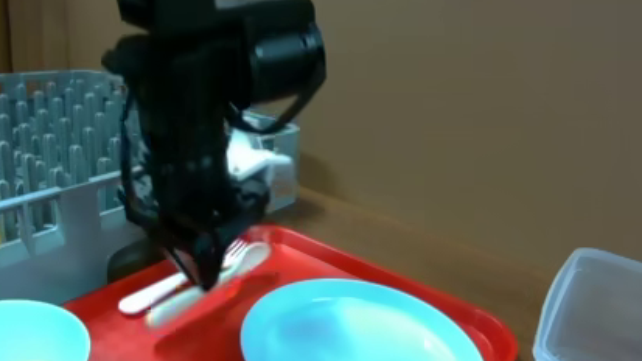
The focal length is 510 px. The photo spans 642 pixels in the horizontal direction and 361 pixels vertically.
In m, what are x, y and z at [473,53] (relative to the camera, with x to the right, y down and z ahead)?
(0.168, -0.140, 0.591)

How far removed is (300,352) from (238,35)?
23.8 centimetres

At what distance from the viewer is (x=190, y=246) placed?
0.341 metres

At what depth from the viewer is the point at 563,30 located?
54.4cm

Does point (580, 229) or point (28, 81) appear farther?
point (28, 81)

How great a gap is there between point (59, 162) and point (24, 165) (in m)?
0.090

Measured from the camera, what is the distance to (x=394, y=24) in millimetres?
632

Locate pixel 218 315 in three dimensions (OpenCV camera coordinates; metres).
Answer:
(-0.088, 0.115, 0.420)

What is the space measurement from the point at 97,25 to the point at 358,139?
1.861 ft

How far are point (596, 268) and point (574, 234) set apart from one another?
0.200 meters

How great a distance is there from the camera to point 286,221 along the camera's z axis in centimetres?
62.7

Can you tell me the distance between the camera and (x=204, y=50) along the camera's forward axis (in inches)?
11.65

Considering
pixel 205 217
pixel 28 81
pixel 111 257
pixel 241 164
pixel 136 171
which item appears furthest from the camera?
pixel 28 81

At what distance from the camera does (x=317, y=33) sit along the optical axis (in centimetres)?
34.8

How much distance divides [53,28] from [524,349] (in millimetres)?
973

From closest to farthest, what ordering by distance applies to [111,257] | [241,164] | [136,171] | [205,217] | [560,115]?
[205,217], [136,171], [241,164], [111,257], [560,115]

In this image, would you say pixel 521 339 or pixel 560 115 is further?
pixel 560 115

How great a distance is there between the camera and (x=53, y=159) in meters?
0.652

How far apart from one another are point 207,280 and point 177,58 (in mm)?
177

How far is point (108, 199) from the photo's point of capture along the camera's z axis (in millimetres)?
434

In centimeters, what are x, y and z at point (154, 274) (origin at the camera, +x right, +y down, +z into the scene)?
(-15.4, 8.7, 45.0)

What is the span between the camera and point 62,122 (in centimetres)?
72.6

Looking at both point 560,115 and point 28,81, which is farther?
point 28,81
